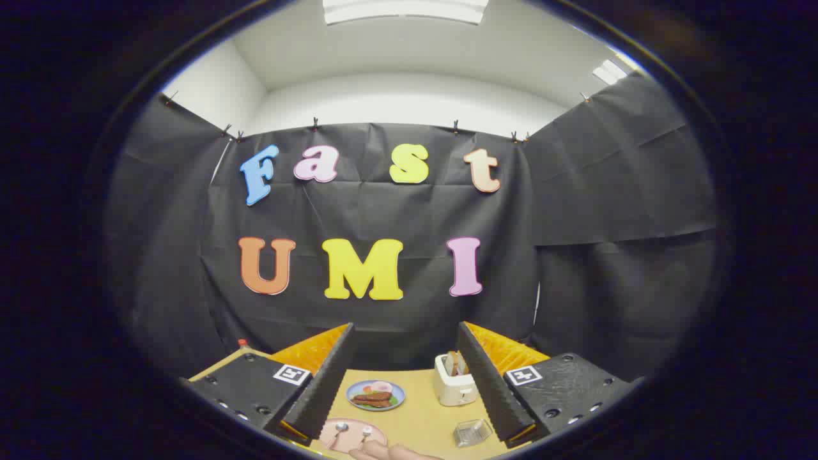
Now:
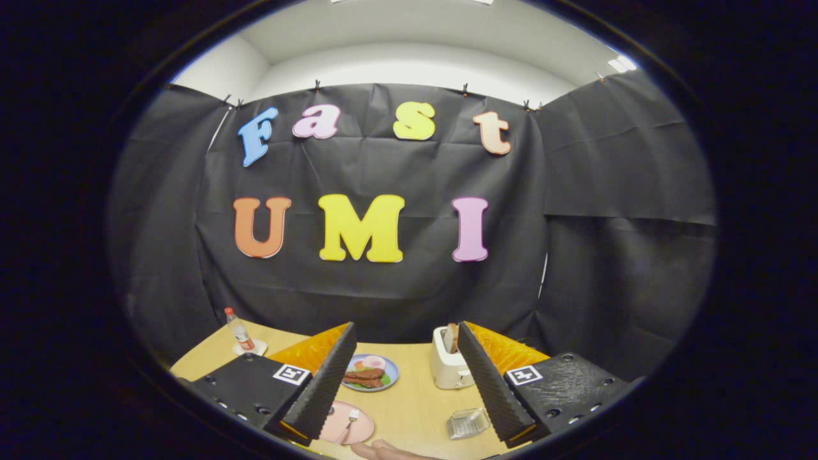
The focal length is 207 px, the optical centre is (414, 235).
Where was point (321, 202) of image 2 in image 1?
[324, 245]
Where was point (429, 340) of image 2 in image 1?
[432, 366]
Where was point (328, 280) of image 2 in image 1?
[334, 316]
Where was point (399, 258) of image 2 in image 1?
[399, 296]
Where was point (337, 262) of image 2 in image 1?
[342, 300]
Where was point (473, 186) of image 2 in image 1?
[466, 226]
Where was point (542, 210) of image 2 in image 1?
[532, 242]
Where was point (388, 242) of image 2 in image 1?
[389, 282]
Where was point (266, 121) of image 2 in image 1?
[267, 160]
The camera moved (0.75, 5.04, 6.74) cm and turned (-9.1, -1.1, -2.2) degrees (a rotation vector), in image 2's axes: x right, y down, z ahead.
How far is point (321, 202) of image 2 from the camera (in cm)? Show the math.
In image 1: (324, 245)
Lens distortion: too large to triangulate
Estimated depth ≈ 73.5 cm
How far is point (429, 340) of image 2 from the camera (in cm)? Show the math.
In image 1: (432, 366)
Lens distortion: too large to triangulate
Estimated depth ≈ 86.3 cm
